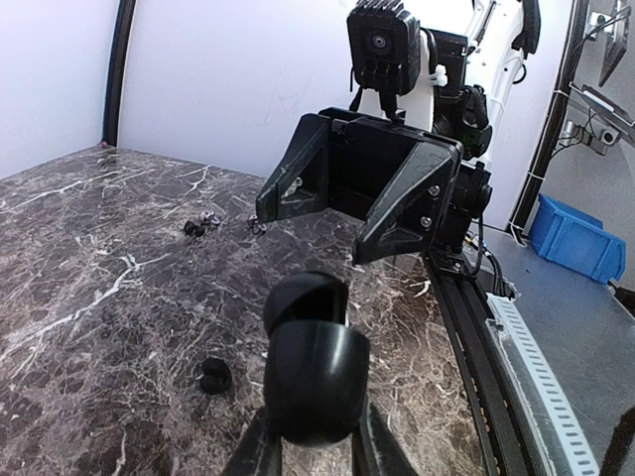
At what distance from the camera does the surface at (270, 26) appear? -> About 60.9 cm.
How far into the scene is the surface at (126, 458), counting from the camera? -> Depth: 14.8 cm.
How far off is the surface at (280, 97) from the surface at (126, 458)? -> Just about 67.4 cm.
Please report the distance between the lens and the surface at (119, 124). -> I'd say 74.4 cm.
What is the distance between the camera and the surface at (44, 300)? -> The depth is 23.3 cm.
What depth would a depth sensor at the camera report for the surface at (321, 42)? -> Roughly 61.1 cm from the viewpoint.
